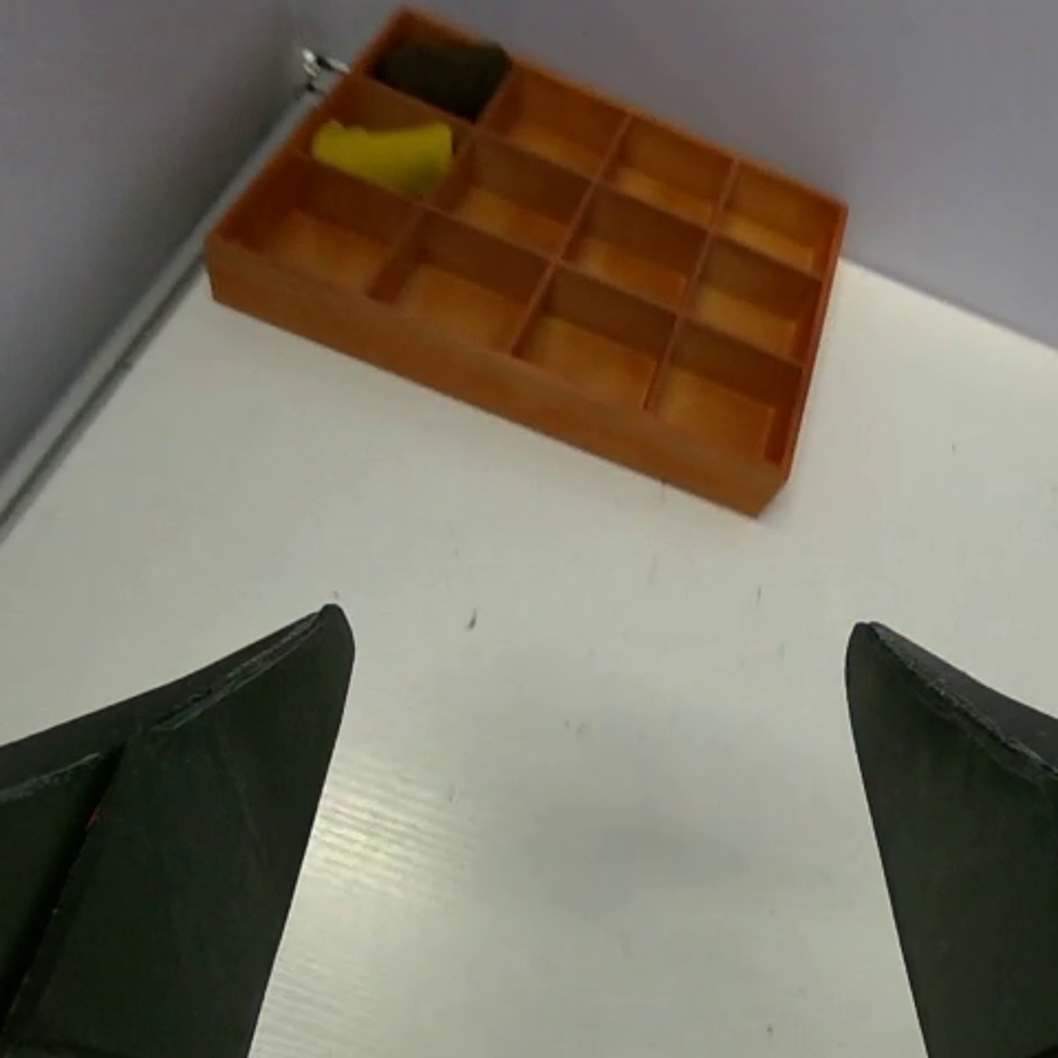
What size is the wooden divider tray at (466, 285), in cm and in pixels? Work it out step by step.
True span ≈ 34.5 cm
Opposite edges: (288, 144), (815, 357)
Span in the image = √((815 − 288)² + (357 − 144)²) = 568 px
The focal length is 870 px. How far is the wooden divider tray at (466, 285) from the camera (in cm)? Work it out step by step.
Distance = focal length × true span / span in the image = 870 × 34.5 / 568 = 52.8 cm
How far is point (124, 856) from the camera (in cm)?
8.4
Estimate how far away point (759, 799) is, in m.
0.45
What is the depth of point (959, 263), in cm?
65.5
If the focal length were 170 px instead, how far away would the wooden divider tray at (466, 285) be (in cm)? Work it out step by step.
Distance = focal length × true span / span in the image = 170 × 34.5 / 568 = 10.3 cm
